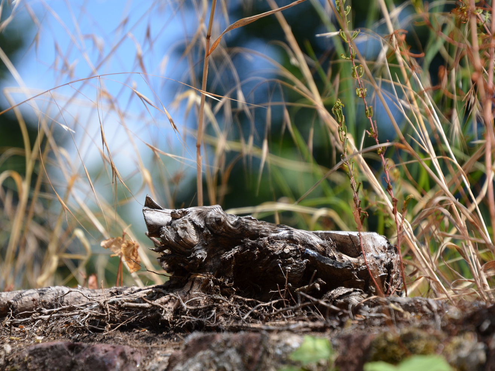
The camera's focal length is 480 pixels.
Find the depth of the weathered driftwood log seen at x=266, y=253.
approximately 38.0 cm
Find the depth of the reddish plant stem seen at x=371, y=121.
approximately 35.6 cm
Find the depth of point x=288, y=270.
approximately 37.4 cm
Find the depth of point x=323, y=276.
approximately 38.4 cm
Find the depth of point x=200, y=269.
approximately 39.0 cm
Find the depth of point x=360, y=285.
approximately 38.0 cm
